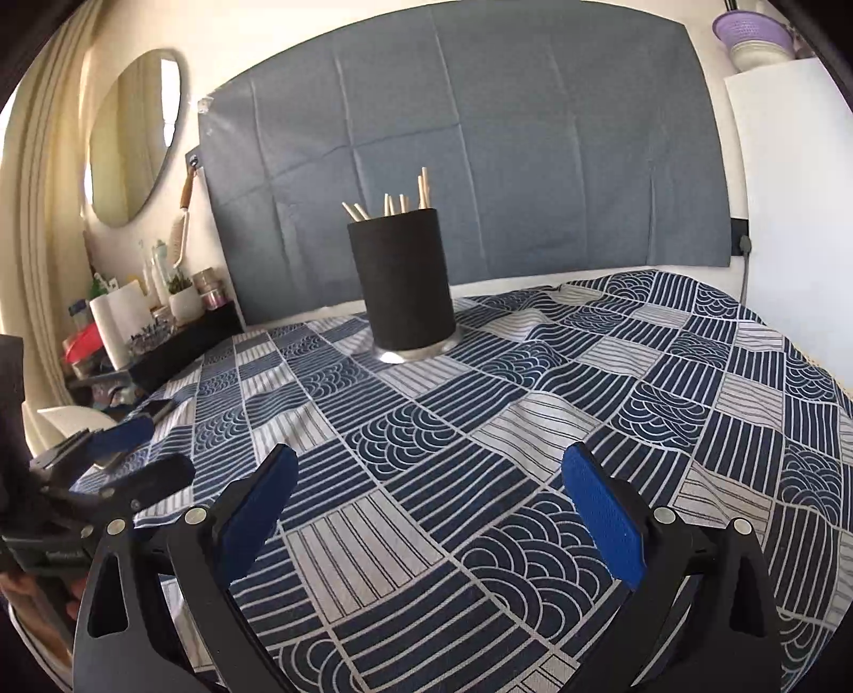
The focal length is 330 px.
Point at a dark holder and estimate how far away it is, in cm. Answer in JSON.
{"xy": [398, 251], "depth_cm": 33.3}
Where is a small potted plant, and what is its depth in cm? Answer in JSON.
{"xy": [185, 301], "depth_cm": 58.6}
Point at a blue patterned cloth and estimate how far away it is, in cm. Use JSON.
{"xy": [431, 554], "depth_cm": 15.3}
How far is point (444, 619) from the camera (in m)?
0.12
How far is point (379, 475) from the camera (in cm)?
21.8
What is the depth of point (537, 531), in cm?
15.2
